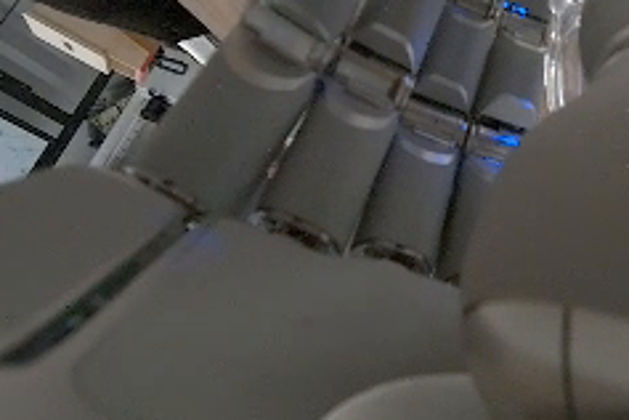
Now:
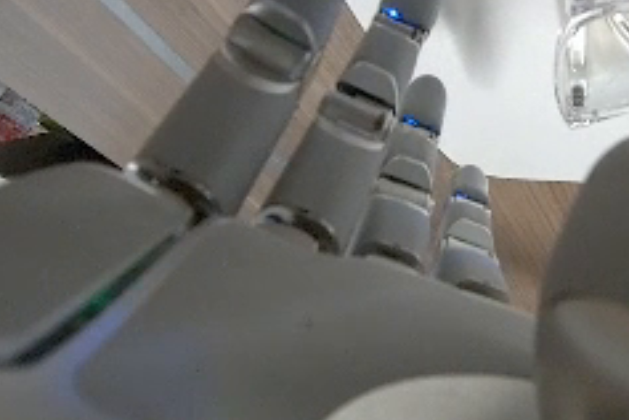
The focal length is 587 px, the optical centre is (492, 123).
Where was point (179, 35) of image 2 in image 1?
out of view
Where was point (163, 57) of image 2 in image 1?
out of view
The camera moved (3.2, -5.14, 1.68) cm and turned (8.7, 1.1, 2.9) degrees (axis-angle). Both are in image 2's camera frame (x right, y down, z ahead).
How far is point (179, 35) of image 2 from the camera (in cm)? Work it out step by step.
Match in image 1: out of view, so can't triangulate
Depth by eye ~ 32.0 cm
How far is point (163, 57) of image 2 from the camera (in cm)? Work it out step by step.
Match in image 1: out of view, so can't triangulate
Depth by eye ~ 34.8 cm
